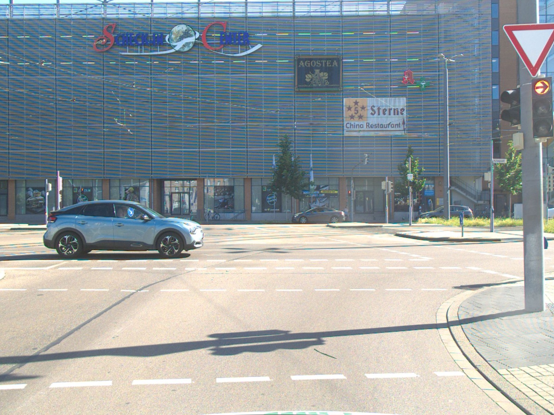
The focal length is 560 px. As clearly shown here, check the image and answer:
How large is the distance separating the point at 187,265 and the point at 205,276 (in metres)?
2.00

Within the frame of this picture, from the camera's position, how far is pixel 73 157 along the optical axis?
6289 centimetres

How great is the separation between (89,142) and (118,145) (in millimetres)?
3367

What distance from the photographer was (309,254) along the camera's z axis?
649 inches

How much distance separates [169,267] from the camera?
13.1 meters

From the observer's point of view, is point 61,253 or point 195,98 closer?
point 61,253

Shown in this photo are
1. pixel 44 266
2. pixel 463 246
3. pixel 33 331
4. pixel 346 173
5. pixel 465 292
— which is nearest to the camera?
pixel 33 331

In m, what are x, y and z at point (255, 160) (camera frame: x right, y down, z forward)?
(-2.38, -5.05, 62.53)

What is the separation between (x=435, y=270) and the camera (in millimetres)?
13048

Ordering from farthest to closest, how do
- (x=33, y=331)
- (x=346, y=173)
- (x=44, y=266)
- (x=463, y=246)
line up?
(x=346, y=173), (x=463, y=246), (x=44, y=266), (x=33, y=331)

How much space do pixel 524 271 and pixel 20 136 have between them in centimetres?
6151

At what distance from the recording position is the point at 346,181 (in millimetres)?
62965

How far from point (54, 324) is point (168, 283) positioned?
12.5 ft

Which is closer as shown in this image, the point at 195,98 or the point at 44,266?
the point at 44,266

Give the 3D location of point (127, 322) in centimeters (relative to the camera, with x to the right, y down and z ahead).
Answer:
(-192, 142, 721)

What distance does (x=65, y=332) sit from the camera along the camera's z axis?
666 cm

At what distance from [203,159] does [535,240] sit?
4511 centimetres

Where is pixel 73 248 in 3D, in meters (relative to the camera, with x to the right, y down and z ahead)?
(-5.46, 1.06, 15.06)

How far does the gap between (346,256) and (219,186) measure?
158 feet

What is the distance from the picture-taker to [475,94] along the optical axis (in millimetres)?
62169

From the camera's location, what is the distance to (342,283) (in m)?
11.0

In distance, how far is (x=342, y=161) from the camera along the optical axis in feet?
205

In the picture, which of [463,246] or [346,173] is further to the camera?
[346,173]
